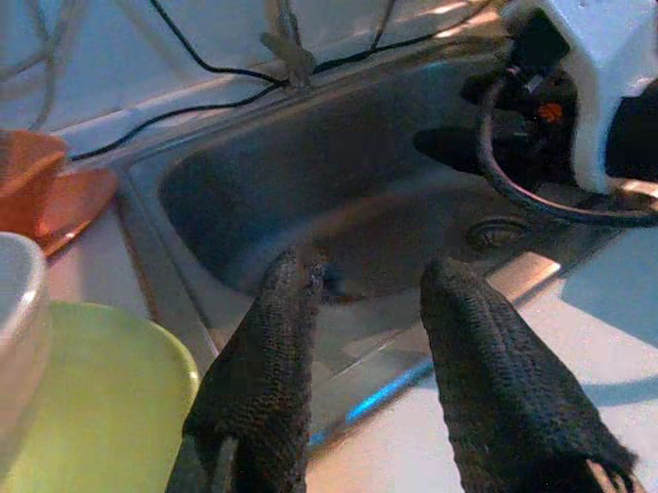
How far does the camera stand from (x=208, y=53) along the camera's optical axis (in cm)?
46.4

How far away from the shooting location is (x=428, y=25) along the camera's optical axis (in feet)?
1.99

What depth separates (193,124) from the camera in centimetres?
48.7

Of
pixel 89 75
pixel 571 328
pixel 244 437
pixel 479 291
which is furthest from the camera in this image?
pixel 89 75

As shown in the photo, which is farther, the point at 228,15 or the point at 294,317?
the point at 228,15

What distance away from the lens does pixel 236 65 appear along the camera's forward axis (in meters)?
0.49

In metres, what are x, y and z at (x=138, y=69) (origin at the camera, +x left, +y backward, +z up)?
(0.207, -0.437, 0.191)

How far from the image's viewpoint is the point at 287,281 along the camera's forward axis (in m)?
0.08

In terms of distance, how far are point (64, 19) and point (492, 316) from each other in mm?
483

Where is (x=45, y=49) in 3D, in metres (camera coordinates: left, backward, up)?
(0.276, -0.395, 0.192)

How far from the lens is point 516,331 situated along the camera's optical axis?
0.07 meters

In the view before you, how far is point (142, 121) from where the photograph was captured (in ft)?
1.55

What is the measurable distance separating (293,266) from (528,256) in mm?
183

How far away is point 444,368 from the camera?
77 mm

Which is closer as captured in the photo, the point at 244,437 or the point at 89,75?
the point at 244,437

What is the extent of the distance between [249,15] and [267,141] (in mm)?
146

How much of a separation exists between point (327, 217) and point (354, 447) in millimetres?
379

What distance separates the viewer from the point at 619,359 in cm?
17.9

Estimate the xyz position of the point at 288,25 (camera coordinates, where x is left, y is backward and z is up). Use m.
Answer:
(0.053, -0.487, 0.265)

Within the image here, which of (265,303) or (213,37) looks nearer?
(265,303)

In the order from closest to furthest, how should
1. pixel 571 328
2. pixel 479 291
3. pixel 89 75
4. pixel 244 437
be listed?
pixel 244 437 < pixel 479 291 < pixel 571 328 < pixel 89 75

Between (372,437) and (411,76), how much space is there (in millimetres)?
465

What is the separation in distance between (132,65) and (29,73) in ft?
0.30
